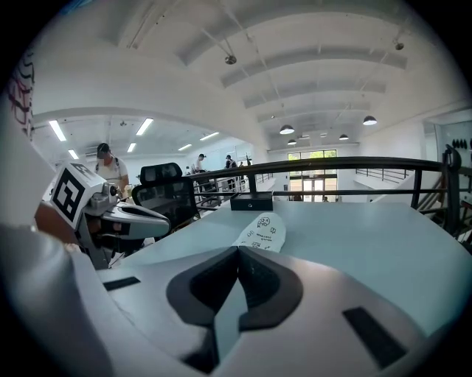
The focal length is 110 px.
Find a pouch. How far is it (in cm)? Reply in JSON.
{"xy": [263, 230], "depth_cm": 34.2}
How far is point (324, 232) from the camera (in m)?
0.320
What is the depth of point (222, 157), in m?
5.213
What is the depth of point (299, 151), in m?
5.498
